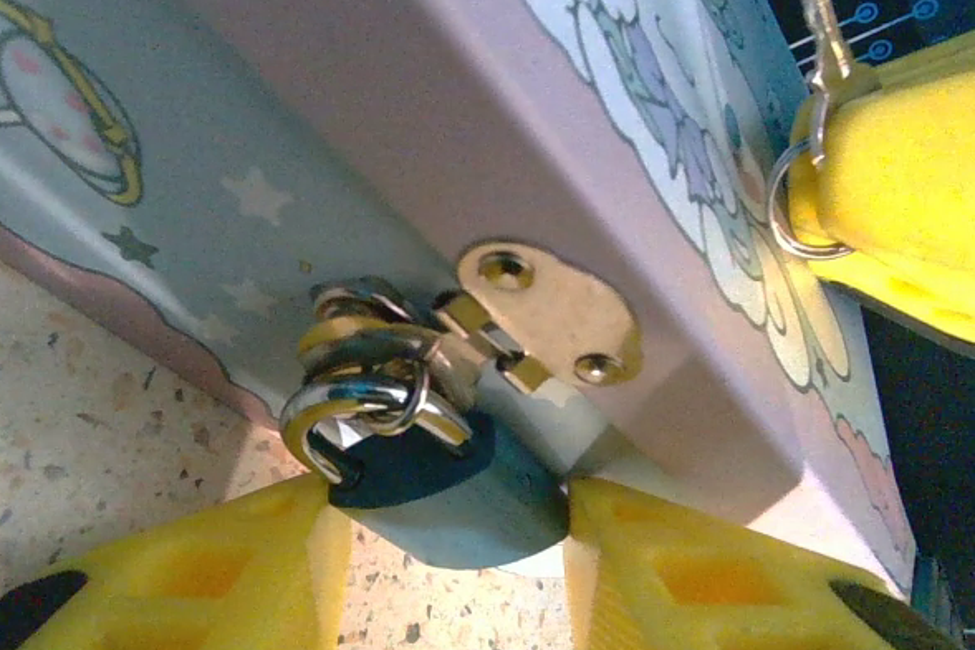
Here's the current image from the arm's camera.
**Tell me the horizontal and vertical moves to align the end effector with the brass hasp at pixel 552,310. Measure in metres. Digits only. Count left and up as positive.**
[-0.009, 0.043]

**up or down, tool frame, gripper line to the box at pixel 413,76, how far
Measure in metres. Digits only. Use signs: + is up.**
0.064

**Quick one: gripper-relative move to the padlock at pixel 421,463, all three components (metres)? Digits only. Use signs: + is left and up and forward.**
[0.004, 0.016, -0.007]

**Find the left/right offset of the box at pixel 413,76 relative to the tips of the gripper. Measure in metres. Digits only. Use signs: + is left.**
0.003

